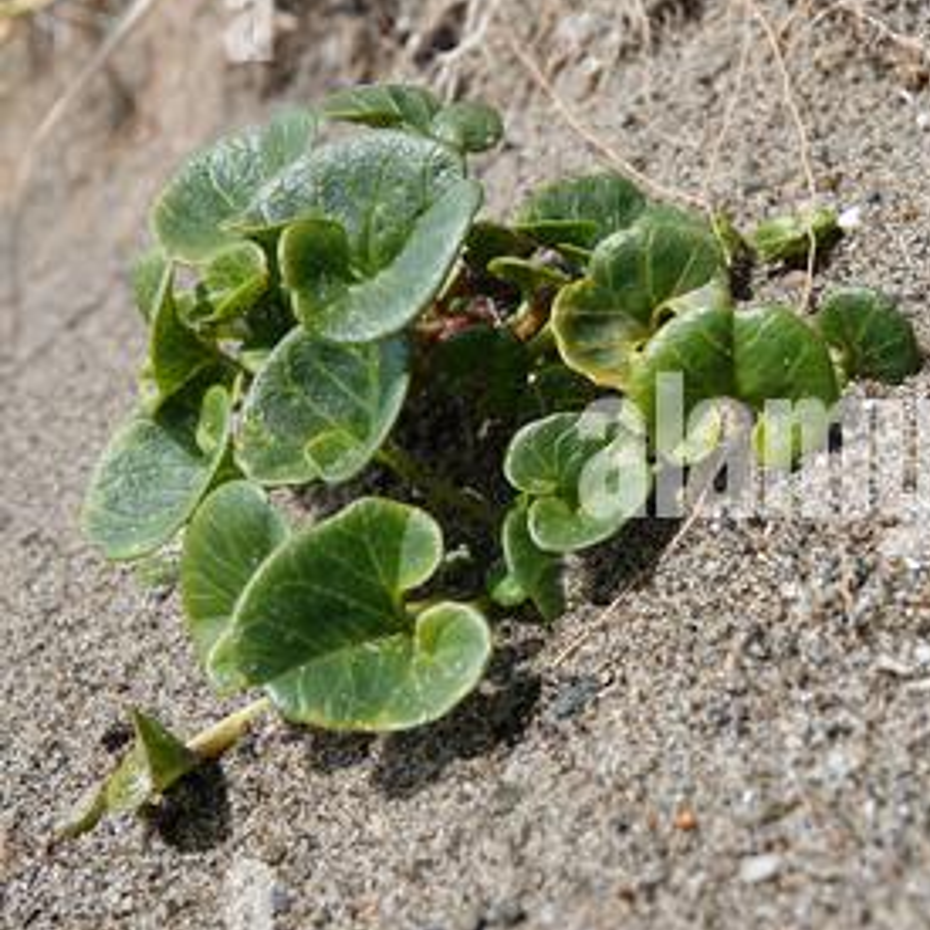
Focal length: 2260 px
Taking depth into account, the clump of leaves seen at [390, 336] and the green leaf seen at [356, 627] are 4.4 cm apart.
Taking depth into account, point [549, 820] and point [292, 603] are 5.0 cm apart.
Taking depth into account, point [759, 749] and point [373, 272] are 9.6 cm apart.
